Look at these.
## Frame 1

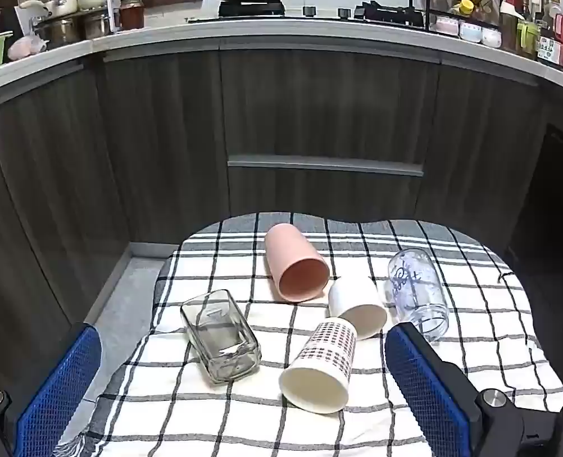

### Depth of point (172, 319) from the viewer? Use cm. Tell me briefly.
Roughly 42.8 cm from the viewpoint.

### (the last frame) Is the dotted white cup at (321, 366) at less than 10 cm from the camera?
no

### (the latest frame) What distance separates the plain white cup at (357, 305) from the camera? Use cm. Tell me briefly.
38.1 cm, roughly.

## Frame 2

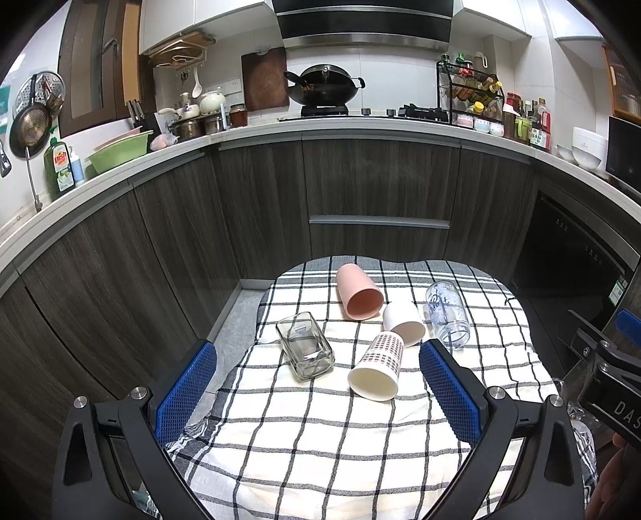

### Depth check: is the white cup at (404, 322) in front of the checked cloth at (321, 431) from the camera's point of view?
no

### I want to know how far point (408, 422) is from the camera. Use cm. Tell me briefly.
Approximately 28.2 cm.

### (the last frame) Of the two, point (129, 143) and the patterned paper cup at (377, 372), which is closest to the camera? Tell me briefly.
The patterned paper cup at (377, 372).

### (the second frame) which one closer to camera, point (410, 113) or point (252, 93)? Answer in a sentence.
That would be point (410, 113).

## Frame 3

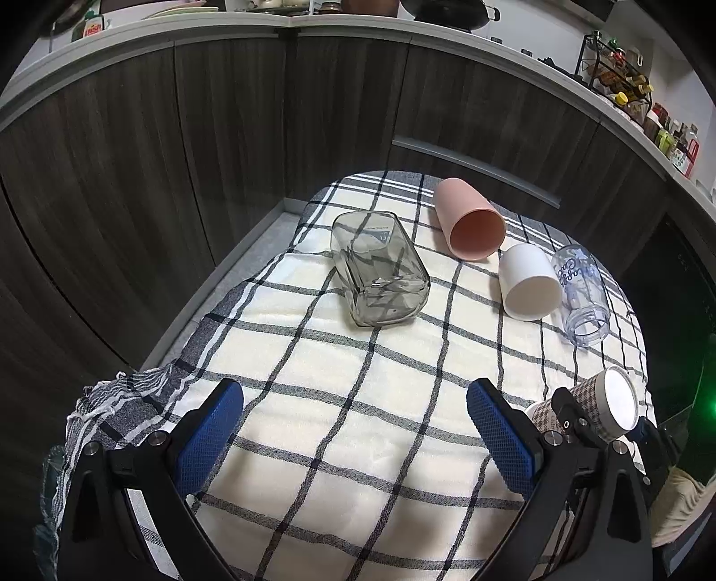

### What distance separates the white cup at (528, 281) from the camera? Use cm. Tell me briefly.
22.4 cm, roughly.

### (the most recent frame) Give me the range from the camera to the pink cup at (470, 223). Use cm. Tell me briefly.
Estimated at 30.7 cm.

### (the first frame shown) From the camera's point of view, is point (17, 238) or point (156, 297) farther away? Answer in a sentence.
Point (17, 238) is more distant.

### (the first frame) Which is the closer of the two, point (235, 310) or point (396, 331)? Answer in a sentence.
It looks like point (396, 331) is nearer.

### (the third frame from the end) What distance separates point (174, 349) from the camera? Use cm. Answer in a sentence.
It's roughly 38.9 cm from the lens.

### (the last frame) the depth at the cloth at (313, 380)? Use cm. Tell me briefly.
Roughly 19.9 cm from the viewpoint.

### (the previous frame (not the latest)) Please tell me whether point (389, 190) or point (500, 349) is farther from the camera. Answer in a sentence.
Point (389, 190) is the farther one.

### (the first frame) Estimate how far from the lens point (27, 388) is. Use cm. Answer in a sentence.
It's roughly 6.2 cm from the lens.

